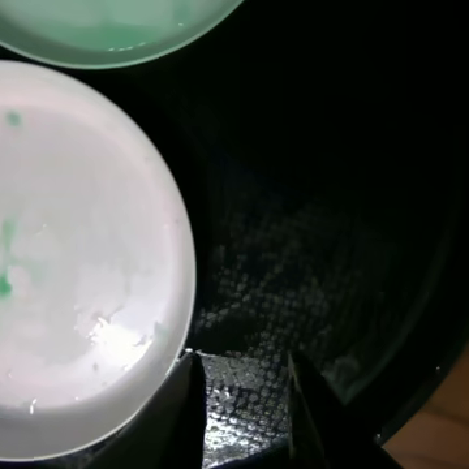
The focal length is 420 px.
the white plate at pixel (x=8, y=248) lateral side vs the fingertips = left
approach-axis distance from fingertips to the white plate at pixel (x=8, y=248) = 11.4 cm
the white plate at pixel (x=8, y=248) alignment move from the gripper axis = left 11.5 cm, down 2.2 cm
